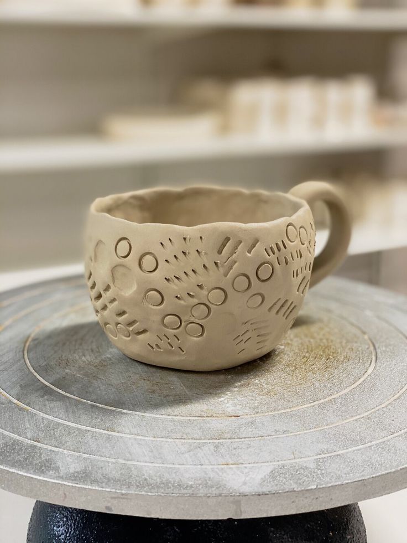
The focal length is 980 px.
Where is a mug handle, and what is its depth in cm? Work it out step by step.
Position in the image: (336, 226)
Opposite edges: (321, 181), (333, 269)
Apparent size = sqrt((333 - 321)^2 + (269 - 181)^2) = 89 px
Physical size: about 4.4 cm
Depth = focal length * physical size / apparent size = 980 * 4.4 / 89 = 48.4 cm
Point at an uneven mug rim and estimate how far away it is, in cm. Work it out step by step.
Position in the image: (191, 189)
Opposite edges: (91, 206), (308, 207)
Apparent size = sqrt((308 - 91)^2 + (207 - 206)^2) = 217 px
Physical size: about 10.6 cm
Depth = focal length * physical size / apparent size = 980 * 10.6 / 217 = 47.9 cm
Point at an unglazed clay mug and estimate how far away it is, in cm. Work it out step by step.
Position in the image: (207, 270)
Opposite edges: (90, 294), (349, 239)
Apparent size = sqrt((349 - 90)^2 + (294 - 239)^2) = 265 px
Physical size: about 11.5 cm
Depth = focal length * physical size / apparent size = 980 * 11.5 / 265 = 42.5 cm
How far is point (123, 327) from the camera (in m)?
0.433
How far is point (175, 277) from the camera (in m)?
0.416
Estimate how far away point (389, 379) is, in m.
0.429
